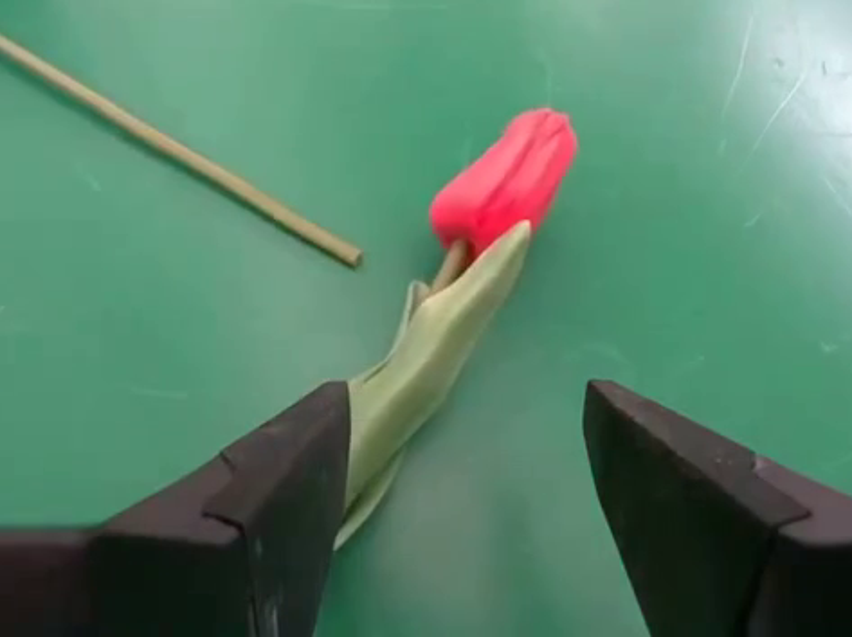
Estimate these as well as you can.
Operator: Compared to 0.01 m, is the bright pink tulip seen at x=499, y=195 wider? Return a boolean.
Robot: True
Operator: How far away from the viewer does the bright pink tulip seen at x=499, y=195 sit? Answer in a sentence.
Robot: The distance between the lens and the bright pink tulip seen at x=499, y=195 is 151 mm.
